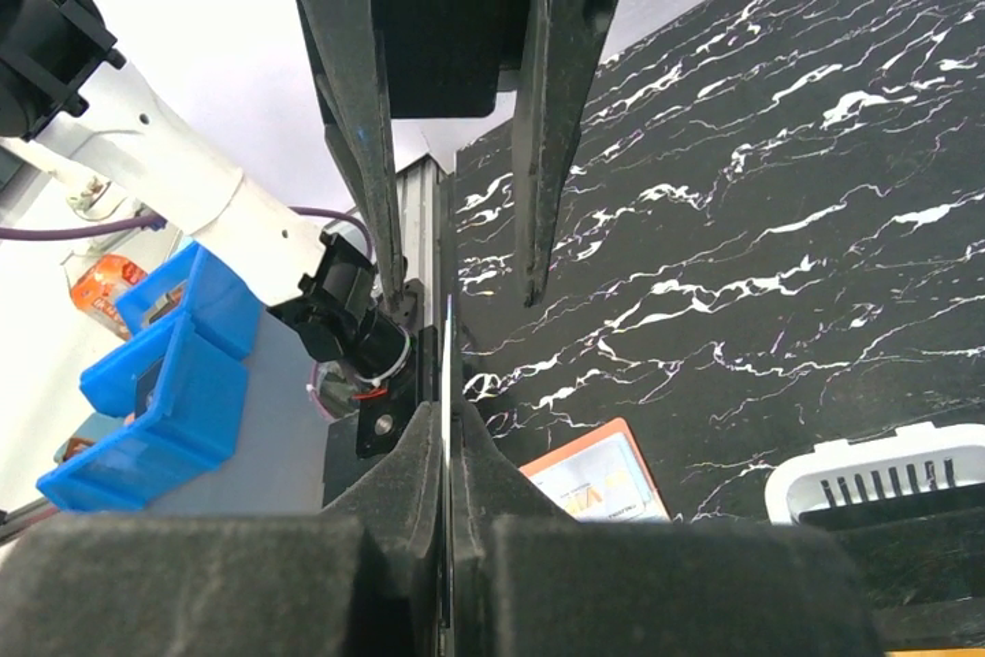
[request] Which is it in the photo: is the orange-gold card at x=593, y=475 to the left or to the right of the white basket at x=926, y=459?
[reply] left
[request] do the fingertips undershoot the white basket at x=926, y=459 when the gripper goes 0.02 meters forward? Write 1 for yes and 0 for no.
[reply] 1
